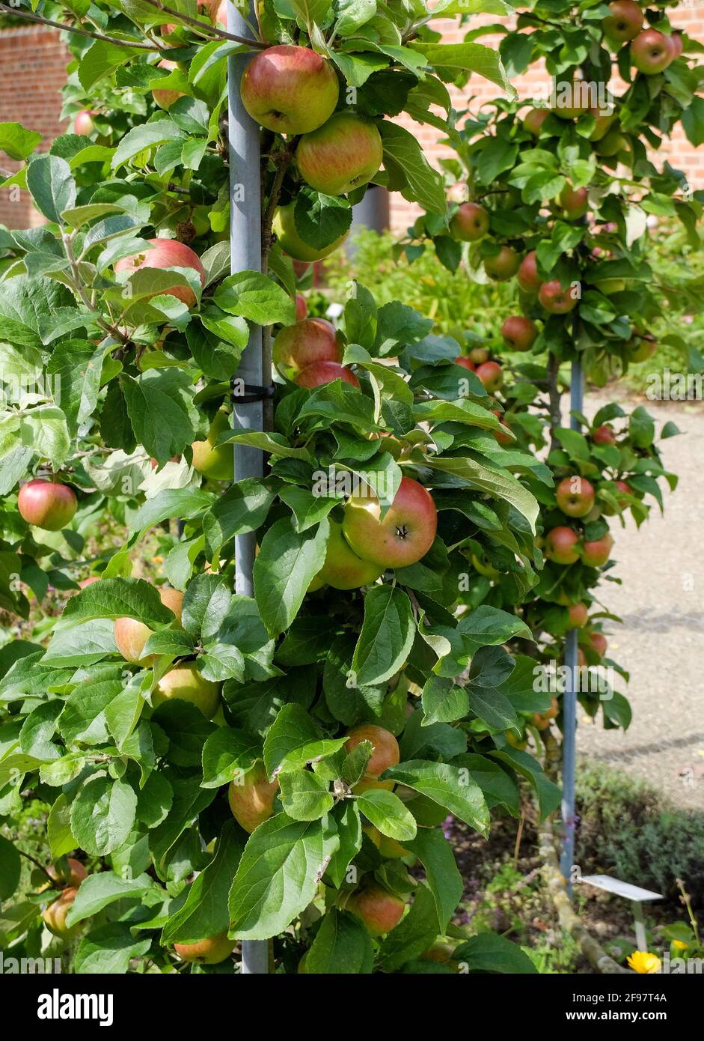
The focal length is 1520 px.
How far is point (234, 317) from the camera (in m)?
1.18
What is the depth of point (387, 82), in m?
1.20
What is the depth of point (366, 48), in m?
1.16
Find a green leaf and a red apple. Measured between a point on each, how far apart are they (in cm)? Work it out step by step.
Green leaf: at (279, 875), depth ≈ 113.6 cm
Red apple: at (289, 88), depth ≈ 115.4 cm
Gap in the image plane ≈ 59.2 cm
Depth gap = 115.4 − 113.6 = 1.8 cm
Distance = √(gap in the image plane² + depth gap²) = √(59.2² + 1.8²) = 59.2 cm
